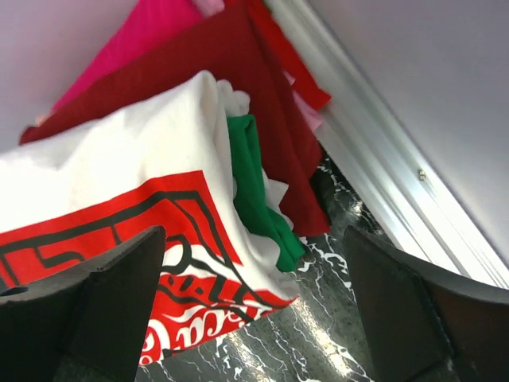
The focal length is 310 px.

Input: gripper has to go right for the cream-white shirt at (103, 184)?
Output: No
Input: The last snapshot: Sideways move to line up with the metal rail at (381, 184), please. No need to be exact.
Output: Around 130 mm to the right.
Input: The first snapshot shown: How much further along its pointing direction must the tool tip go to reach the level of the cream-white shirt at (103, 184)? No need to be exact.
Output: Something like 59 mm.
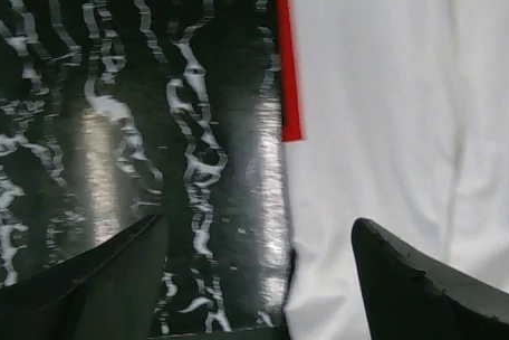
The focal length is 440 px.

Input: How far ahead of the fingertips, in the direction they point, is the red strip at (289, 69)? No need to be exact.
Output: 176 mm along the approach axis.
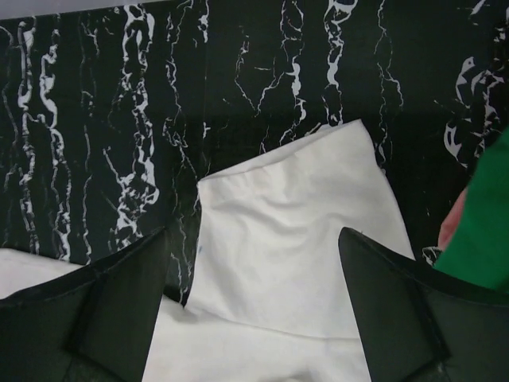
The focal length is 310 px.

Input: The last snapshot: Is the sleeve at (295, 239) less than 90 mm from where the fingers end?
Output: No
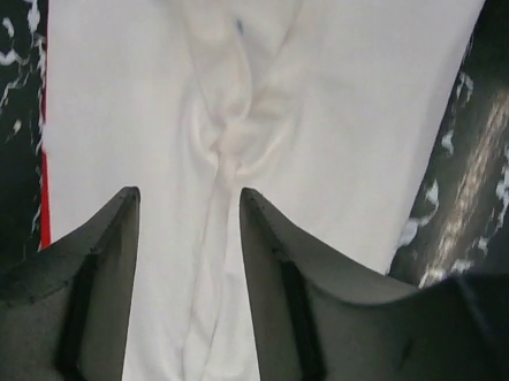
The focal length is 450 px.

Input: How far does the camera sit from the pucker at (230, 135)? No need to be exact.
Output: Somewhere near 273 mm.
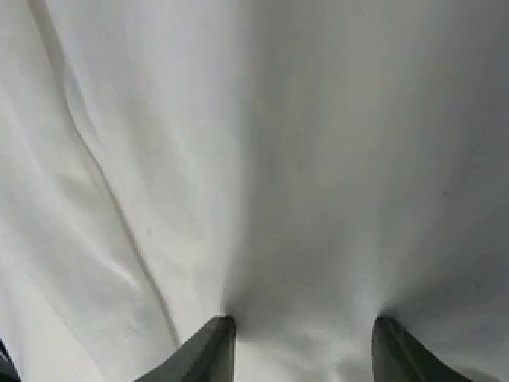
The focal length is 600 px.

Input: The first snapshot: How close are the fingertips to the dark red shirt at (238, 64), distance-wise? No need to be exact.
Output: That's about 151 mm.
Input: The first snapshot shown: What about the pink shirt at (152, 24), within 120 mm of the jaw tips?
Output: No
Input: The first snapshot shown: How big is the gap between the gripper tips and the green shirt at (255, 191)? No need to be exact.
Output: 84 mm.
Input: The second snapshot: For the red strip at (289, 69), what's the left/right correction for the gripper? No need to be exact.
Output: It's 18 mm to the right.
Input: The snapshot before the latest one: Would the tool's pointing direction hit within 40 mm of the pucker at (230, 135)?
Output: No
